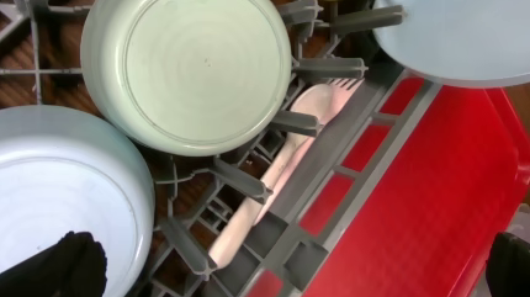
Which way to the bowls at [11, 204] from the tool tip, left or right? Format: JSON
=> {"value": "left"}
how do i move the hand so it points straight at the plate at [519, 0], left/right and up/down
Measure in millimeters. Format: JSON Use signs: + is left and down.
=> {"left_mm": -173, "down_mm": -15}
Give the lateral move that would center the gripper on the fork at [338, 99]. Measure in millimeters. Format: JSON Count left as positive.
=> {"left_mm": -34}
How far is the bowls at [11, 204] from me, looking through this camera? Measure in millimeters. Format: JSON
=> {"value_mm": 167}
